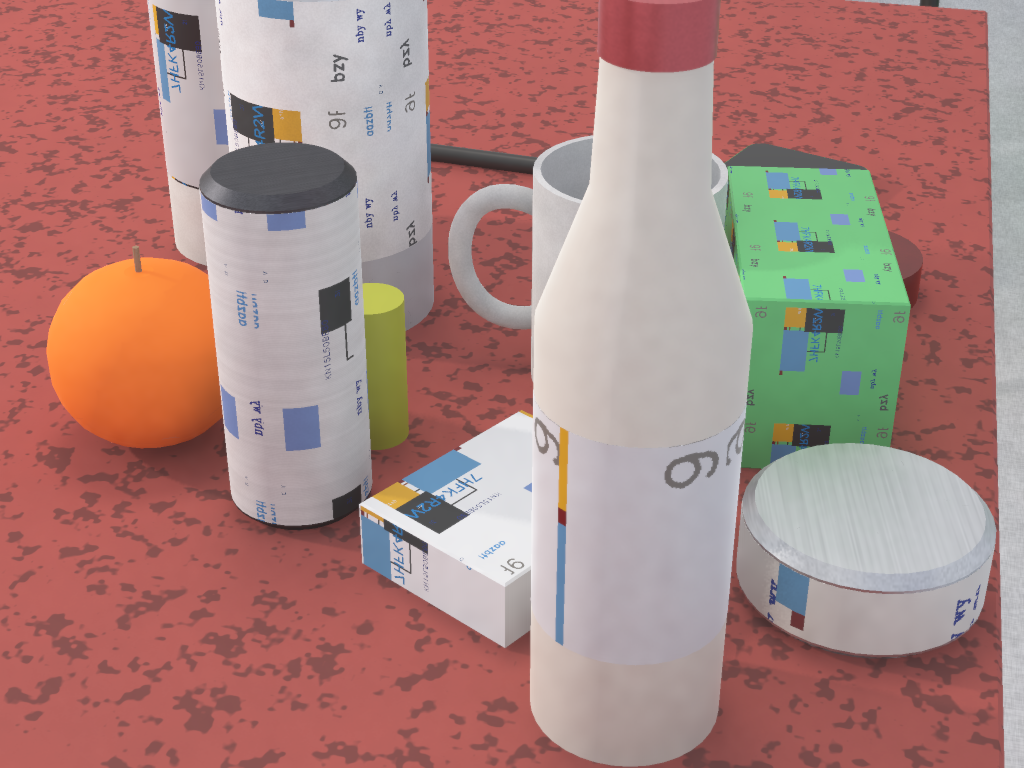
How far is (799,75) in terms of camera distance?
100.9 centimetres

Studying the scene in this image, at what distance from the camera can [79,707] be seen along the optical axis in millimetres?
509

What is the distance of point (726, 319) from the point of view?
42.3 cm

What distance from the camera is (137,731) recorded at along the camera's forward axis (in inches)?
19.66

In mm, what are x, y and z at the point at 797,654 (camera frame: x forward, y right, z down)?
(532, 94, 90)

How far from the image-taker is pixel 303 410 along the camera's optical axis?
561 mm

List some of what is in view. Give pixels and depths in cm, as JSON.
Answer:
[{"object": "bottle", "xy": [639, 410], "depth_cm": 42.2}, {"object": "box", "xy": [816, 308], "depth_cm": 58.9}]

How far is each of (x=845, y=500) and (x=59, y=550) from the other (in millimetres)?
280

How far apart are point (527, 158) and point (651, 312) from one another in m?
0.468

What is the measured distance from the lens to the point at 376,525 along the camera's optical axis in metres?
0.557

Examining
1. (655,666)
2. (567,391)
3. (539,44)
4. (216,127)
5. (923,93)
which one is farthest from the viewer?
(539,44)

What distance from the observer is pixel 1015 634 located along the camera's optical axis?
6.210 feet

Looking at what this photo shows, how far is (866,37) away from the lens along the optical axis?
1073 mm

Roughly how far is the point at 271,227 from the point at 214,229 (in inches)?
0.90

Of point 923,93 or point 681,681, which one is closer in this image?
point 681,681

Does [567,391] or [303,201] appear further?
[303,201]

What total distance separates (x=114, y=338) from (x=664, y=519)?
0.818 ft

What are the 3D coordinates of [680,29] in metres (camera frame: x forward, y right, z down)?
(0.386, 0.040, -0.085)
